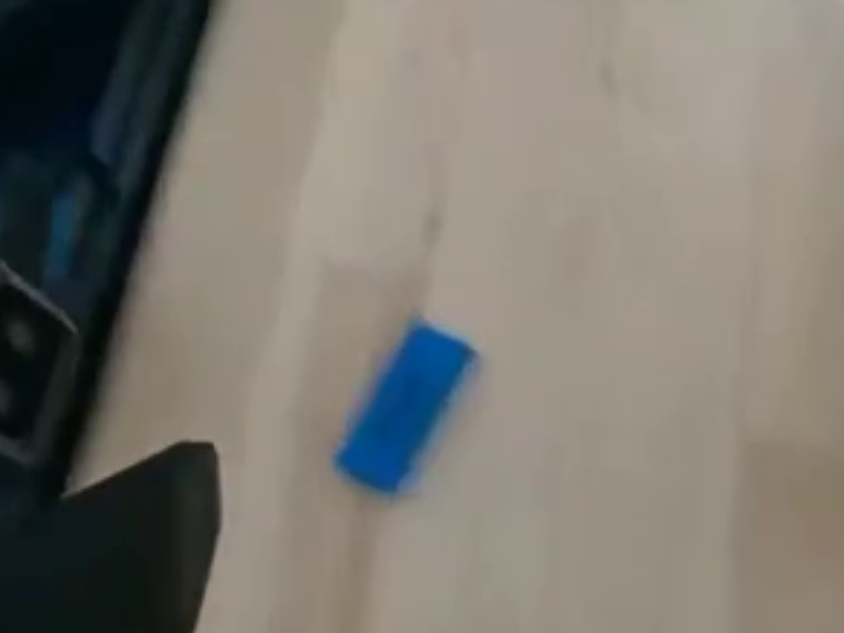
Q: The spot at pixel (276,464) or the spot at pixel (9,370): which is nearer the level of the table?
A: the spot at pixel (276,464)
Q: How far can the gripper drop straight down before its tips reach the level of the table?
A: 14.2 centimeters
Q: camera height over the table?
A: 25.0 centimeters
